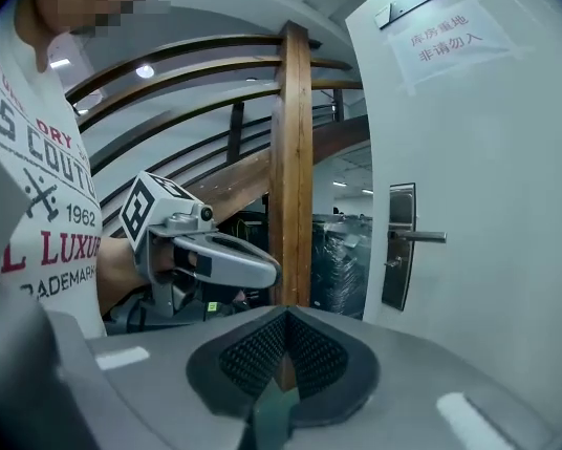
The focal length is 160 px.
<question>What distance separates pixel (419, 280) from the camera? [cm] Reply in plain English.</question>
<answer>Close to 29.8 cm.</answer>
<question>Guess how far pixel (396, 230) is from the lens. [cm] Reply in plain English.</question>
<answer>Pixel (396, 230) sits about 35.6 cm away.</answer>
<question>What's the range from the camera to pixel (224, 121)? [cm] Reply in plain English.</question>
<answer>190.8 cm.</answer>
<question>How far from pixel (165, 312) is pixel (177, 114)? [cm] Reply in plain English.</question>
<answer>Straight line: 66.6 cm.</answer>
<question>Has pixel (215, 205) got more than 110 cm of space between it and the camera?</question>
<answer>nope</answer>
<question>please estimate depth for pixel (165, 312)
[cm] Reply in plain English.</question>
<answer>Pixel (165, 312) sits about 15.8 cm away.</answer>
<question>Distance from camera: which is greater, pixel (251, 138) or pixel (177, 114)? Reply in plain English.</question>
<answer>Pixel (251, 138) is more distant.</answer>
